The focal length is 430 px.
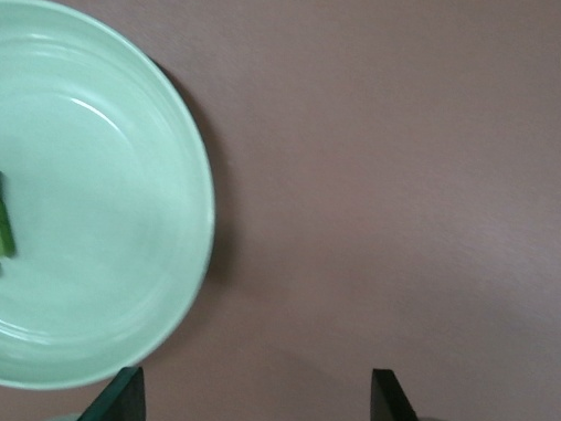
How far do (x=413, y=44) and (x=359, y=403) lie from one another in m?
0.21

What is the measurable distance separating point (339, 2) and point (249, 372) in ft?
0.70

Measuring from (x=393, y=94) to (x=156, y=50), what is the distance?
0.13m

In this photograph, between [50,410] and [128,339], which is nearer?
[128,339]

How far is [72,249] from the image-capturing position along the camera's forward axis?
243mm

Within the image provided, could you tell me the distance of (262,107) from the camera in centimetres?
23.5

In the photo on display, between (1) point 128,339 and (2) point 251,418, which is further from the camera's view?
(2) point 251,418

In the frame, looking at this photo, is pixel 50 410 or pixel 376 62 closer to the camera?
pixel 376 62

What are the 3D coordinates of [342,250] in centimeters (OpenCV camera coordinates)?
(3.5, 2.3, 24.2)

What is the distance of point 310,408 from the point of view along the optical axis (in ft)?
0.83

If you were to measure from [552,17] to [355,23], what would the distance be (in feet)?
0.34

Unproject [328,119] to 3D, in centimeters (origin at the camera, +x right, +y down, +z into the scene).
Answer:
(2.6, -4.9, 23.4)

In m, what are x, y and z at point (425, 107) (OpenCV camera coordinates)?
(0.078, -0.055, 0.232)

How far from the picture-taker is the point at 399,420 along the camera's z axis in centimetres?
11.4

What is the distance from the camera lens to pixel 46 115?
9.28 inches

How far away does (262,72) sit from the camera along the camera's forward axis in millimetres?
233

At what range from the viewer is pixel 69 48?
0.23m

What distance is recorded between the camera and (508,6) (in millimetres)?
226

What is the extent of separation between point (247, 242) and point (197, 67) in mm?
99

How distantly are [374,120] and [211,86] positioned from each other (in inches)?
3.55

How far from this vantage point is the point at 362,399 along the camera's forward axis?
251mm
